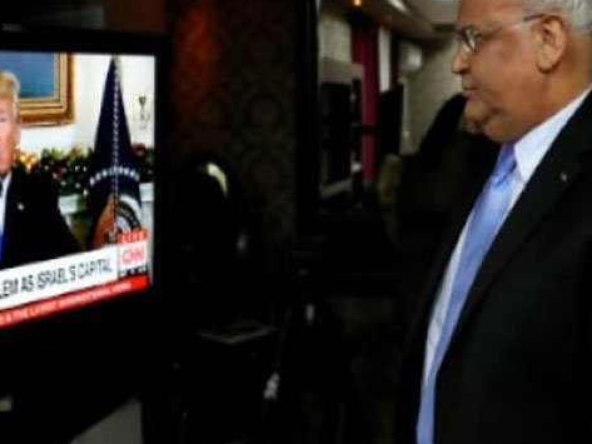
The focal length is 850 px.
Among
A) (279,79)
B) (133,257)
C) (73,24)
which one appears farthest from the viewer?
(279,79)

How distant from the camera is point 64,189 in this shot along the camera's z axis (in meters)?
2.10

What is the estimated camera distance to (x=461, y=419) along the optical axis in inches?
48.8

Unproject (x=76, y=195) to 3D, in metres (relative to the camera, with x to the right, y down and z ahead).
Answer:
(-0.55, -0.07, 2.13)

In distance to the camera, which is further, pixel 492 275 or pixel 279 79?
pixel 279 79

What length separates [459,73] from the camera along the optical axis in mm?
1343

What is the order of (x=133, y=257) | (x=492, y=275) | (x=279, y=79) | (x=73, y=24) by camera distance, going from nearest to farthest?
1. (x=492, y=275)
2. (x=133, y=257)
3. (x=73, y=24)
4. (x=279, y=79)

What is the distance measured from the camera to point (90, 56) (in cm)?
214

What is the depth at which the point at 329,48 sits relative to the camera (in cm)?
330

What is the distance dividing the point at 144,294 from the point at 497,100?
138 cm

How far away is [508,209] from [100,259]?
1235mm

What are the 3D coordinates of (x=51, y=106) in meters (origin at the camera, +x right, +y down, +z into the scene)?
(-0.58, -0.28, 2.04)

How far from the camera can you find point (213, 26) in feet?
11.4

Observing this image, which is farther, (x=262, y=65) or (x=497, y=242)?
(x=262, y=65)

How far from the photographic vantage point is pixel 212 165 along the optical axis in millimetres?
3372

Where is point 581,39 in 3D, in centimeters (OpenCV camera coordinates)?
(42, -27, 125)

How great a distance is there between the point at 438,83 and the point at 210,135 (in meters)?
0.99

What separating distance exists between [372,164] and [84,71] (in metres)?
1.45

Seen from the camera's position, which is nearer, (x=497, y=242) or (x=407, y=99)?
(x=497, y=242)

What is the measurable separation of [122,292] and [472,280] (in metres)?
1.25

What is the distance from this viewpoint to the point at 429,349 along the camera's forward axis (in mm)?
1427

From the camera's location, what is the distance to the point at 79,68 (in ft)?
6.92

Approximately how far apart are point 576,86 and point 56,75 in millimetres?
1268
